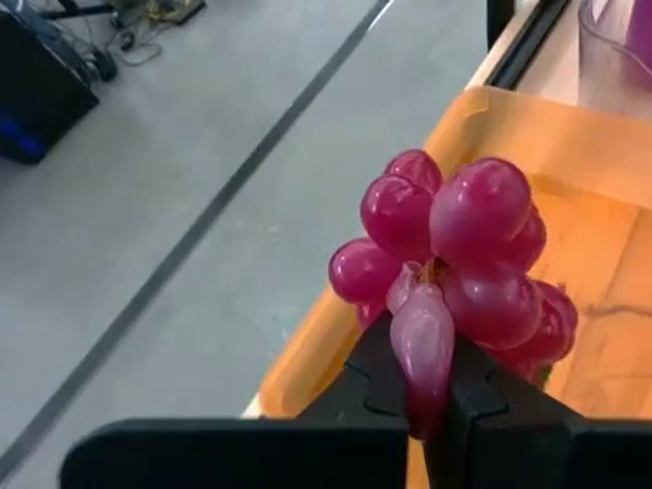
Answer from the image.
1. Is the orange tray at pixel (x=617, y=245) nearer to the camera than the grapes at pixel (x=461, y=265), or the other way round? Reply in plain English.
That's the grapes.
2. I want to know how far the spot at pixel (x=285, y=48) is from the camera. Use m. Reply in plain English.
It's about 2.06 m away.
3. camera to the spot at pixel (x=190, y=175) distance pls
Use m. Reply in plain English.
Somewhere near 1.83 m.
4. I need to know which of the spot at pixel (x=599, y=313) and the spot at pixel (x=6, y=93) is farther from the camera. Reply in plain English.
It's the spot at pixel (x=6, y=93).
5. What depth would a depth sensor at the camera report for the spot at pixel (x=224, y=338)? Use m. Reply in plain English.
I'd estimate 1.37 m.
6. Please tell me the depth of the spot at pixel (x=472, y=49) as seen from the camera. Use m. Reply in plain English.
It's 1.60 m away.
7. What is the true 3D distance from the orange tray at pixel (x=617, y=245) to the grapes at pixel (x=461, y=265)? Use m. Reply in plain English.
Roughly 0.23 m in a straight line.
